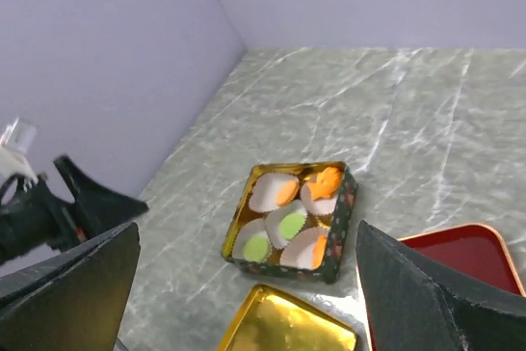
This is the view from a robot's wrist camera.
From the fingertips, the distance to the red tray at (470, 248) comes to 39.8 cm.
